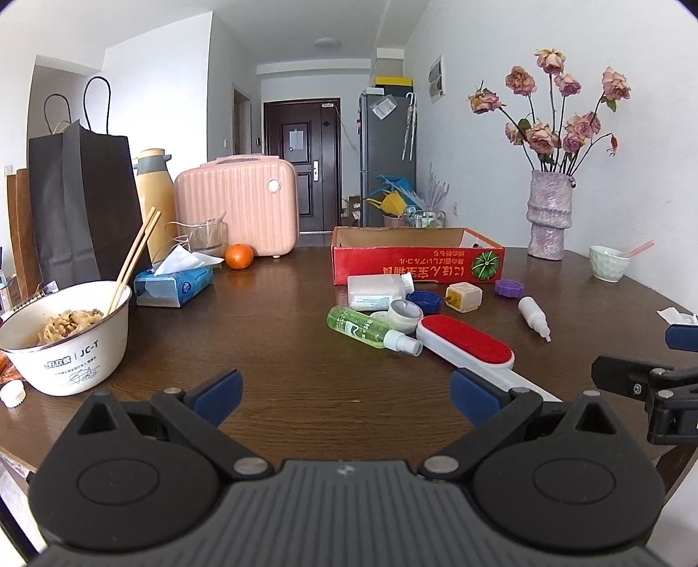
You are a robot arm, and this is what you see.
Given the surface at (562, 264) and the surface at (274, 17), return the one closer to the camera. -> surface at (562, 264)
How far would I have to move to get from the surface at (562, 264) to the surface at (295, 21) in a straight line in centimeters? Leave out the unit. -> 351.2
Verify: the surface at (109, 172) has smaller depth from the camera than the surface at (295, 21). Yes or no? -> yes
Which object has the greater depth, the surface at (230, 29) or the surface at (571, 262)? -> surface at (230, 29)
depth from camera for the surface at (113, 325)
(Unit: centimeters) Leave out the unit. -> 28.0
